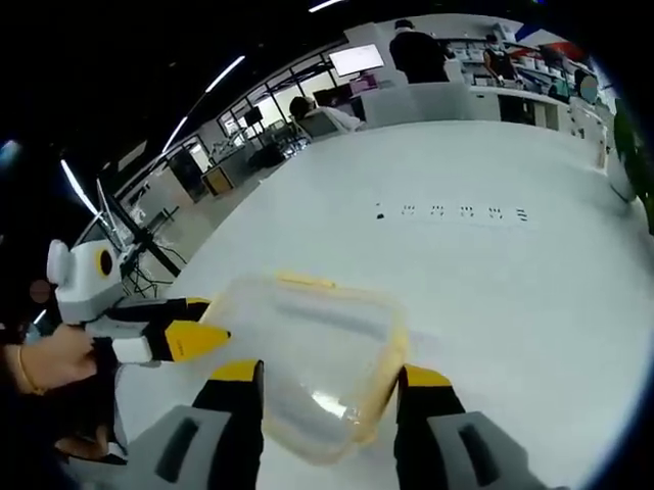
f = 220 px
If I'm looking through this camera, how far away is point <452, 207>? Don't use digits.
twenty-six centimetres
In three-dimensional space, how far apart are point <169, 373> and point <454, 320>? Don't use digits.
forty-one centimetres
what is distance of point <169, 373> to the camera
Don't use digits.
twenty-five centimetres
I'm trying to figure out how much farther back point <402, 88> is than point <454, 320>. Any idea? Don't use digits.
forty-one centimetres
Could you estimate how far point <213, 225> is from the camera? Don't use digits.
three hundred four centimetres
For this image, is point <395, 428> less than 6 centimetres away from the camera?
no
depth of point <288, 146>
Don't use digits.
four hundred forty-two centimetres
